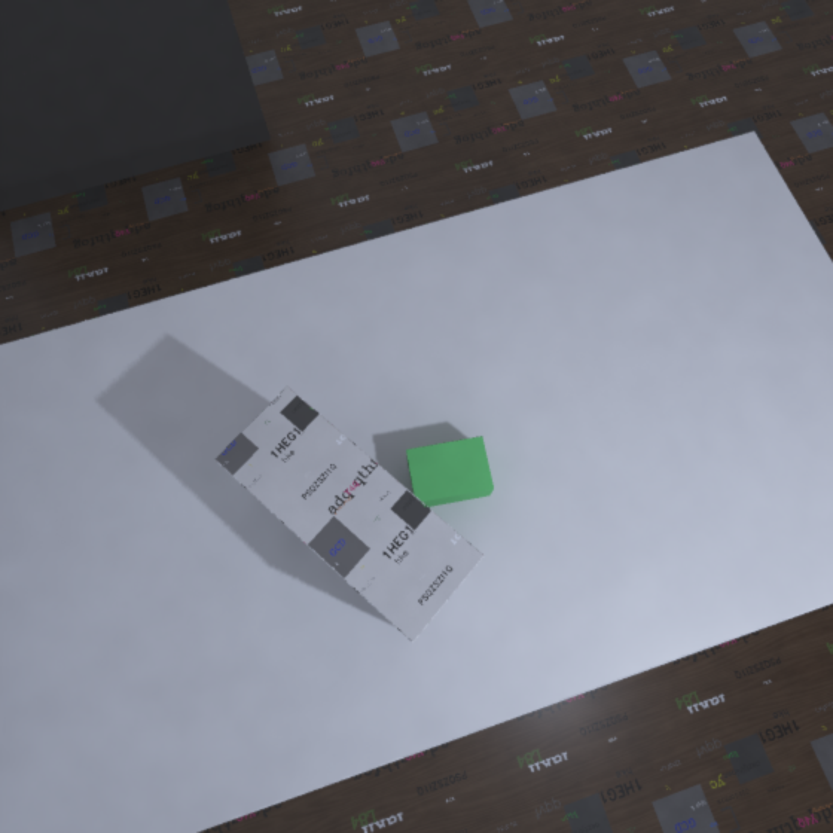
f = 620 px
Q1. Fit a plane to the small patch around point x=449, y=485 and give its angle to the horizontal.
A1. 0 degrees.

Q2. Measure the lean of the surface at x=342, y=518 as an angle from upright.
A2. 90 degrees.

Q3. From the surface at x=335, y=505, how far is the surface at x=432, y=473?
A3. 12.8 cm.

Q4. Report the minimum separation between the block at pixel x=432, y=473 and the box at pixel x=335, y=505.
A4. 0.8 cm.

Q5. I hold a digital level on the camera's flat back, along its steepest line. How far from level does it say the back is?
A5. 17 degrees.

